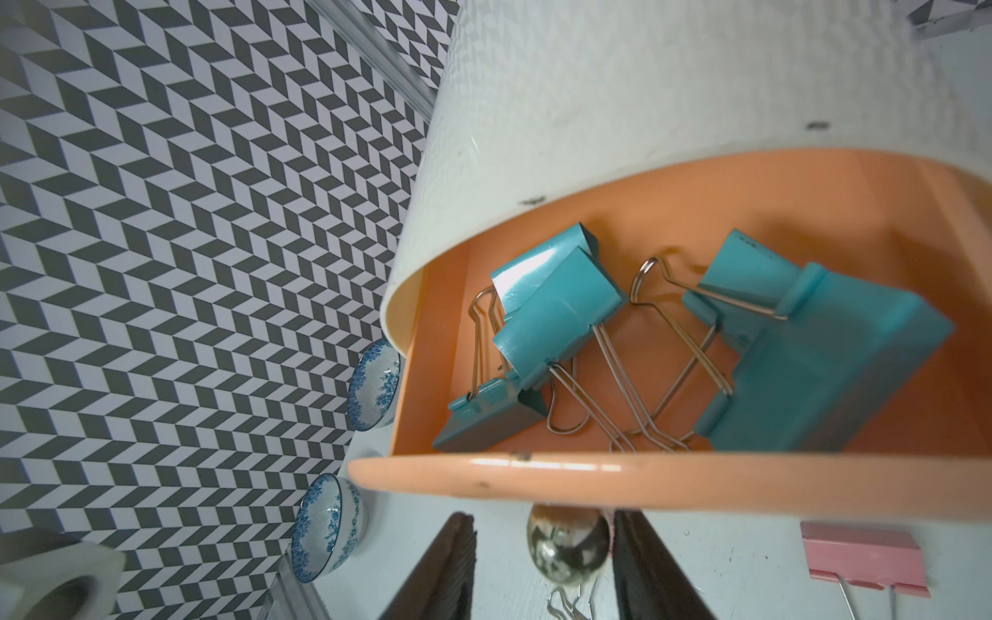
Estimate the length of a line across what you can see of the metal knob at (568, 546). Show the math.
Actual size ≈ 1.9 cm
Opposite edges: (527, 544), (608, 549)
Size in the image = √((608 − 527)² + (549 − 544)²) = 81 px
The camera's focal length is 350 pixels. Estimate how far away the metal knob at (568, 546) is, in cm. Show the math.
Depth = focal length × actual size ÷ size in the image = 350 × 1.9 ÷ 81 = 8.2 cm
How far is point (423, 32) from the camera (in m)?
0.490
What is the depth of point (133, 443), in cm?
44.0
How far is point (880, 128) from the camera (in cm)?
6.2
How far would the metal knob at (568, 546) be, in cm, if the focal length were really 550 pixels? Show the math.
Depth = focal length × actual size ÷ size in the image = 550 × 1.9 ÷ 81 = 12.9 cm
